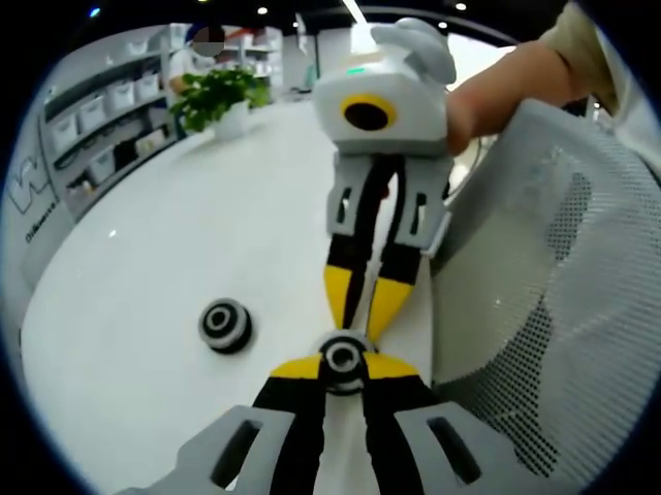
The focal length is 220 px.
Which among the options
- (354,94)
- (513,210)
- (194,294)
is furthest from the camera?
(194,294)

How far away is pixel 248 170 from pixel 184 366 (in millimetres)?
368

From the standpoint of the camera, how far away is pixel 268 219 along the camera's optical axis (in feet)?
0.852

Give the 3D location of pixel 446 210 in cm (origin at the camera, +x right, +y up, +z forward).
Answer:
(6.5, 2.6, 11.8)

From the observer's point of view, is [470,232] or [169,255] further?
[169,255]

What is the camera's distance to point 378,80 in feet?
0.245

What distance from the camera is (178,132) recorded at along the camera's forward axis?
3.649 ft

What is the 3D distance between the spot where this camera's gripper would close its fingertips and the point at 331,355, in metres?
0.011

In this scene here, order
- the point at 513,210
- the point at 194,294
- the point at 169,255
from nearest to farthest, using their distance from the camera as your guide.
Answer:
1. the point at 513,210
2. the point at 194,294
3. the point at 169,255

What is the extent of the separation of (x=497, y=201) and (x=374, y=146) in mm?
138

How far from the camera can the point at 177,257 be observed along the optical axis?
8.62 inches

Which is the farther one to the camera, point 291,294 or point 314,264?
point 314,264

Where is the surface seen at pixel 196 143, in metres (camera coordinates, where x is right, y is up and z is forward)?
(-0.615, 0.479, 0.722)

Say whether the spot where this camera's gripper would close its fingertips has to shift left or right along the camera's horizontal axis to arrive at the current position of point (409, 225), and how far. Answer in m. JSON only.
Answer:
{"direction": "right", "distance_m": 0.039}

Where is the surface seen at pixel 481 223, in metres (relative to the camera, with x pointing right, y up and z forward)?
(0.144, 0.031, 0.185)

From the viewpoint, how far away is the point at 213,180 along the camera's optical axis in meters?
0.371

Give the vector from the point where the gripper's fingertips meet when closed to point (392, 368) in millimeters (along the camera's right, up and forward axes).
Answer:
(21, 7, -28)

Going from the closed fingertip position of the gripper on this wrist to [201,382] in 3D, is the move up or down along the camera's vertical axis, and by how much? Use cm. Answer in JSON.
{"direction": "down", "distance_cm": 3.9}

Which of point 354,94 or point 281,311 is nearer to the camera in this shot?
point 354,94

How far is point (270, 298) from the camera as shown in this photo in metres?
0.178

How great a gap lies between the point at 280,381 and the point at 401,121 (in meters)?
0.133

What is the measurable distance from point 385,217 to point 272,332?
179mm

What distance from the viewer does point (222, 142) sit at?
2.039 feet

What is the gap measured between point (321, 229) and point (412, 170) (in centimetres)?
13.5

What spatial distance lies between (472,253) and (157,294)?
1.111ft

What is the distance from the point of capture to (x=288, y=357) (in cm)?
14.1

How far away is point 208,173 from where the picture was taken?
406 millimetres
